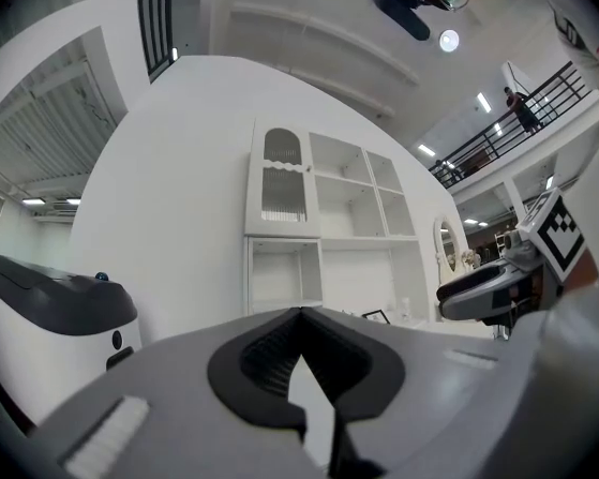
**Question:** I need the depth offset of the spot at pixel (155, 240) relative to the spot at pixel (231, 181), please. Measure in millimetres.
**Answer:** -198

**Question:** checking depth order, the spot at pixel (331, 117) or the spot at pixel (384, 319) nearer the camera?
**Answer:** spot at pixel (384, 319)

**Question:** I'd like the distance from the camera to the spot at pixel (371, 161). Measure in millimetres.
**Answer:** 1048

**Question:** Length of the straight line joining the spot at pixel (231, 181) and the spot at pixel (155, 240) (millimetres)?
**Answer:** 513

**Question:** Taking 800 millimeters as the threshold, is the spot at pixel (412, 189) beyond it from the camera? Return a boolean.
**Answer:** True

